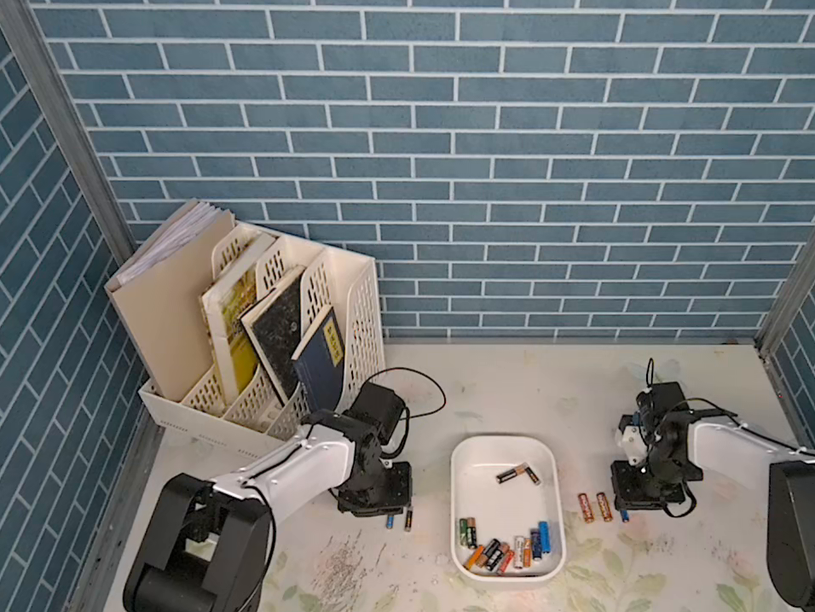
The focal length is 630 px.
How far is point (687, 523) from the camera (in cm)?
99.1
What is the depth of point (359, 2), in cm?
81.4
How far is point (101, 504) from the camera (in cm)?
104.4
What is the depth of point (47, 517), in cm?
89.0
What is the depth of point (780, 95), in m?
0.908
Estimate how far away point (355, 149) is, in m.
0.964
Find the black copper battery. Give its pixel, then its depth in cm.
(506, 475), 102.8 cm
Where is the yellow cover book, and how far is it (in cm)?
(234, 353), 99.6 cm
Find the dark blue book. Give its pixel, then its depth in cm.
(322, 359), 105.5 cm
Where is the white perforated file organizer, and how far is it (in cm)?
(292, 321), 101.8 cm
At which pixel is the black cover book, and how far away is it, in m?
(273, 326), 0.993 m
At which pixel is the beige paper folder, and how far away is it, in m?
(158, 288), 0.906 m
